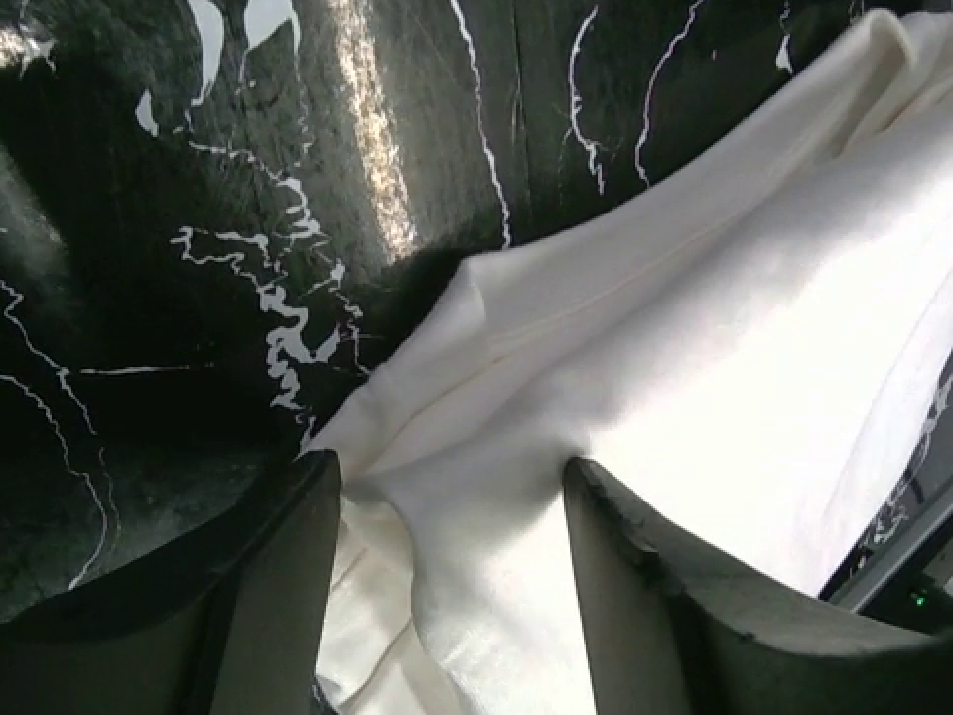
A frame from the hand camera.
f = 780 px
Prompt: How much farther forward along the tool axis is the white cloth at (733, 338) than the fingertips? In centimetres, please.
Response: ~3.5 centimetres.

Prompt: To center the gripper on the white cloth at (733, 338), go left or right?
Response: Right.

